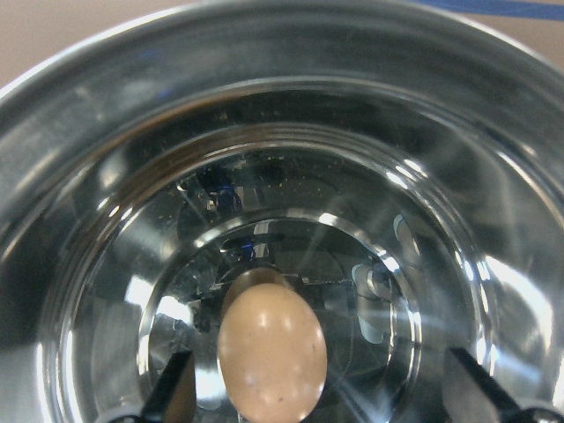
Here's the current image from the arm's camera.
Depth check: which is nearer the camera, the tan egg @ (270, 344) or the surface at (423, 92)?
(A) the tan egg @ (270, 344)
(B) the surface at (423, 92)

B

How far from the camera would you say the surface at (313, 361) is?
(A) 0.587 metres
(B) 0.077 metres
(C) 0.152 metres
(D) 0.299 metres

C

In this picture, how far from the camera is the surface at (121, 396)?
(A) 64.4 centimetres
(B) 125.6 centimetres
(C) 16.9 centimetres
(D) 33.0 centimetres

C

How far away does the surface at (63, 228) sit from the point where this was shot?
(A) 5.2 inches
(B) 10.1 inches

A

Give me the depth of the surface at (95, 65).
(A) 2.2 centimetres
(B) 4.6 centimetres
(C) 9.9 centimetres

C

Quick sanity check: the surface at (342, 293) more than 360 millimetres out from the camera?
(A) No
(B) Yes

A

